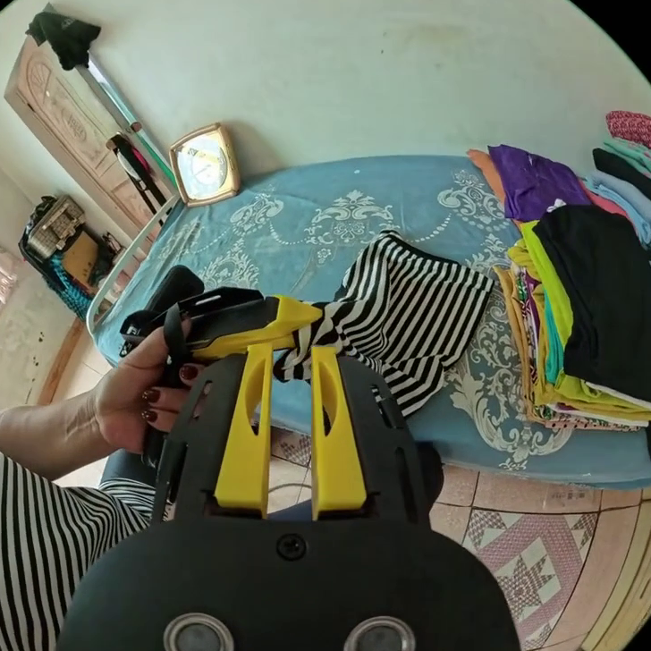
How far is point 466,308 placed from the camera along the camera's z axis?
1.975 feet

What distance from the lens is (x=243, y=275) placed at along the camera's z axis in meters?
0.90

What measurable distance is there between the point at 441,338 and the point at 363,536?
1.973ft

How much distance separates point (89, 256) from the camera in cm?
209.1

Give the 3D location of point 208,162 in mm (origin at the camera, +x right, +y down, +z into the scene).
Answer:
(-669, -1019, 1250)

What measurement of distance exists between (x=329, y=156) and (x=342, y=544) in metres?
1.54

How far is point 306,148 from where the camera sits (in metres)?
1.21

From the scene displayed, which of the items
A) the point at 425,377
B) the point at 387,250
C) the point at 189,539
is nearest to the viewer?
the point at 189,539

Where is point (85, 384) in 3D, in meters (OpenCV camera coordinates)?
(-2.958, 0.668, 2.108)

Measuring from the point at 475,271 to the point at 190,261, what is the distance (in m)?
1.17

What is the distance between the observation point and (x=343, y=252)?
32.49 inches

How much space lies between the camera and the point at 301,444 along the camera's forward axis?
1.20m

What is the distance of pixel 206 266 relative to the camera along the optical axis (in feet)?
3.33

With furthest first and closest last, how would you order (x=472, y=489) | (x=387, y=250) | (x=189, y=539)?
(x=472, y=489) > (x=387, y=250) > (x=189, y=539)

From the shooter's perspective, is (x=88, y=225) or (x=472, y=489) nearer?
(x=472, y=489)

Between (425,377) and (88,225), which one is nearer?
(425,377)

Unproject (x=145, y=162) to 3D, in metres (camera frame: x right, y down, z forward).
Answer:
(-1.167, -1.164, 1.225)

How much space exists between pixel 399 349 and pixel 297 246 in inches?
21.50

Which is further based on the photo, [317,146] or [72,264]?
[72,264]

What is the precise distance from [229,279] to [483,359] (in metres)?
0.87

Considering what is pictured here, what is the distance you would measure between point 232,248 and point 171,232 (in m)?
0.69

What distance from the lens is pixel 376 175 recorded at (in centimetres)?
104.3

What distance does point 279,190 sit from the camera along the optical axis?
1194mm
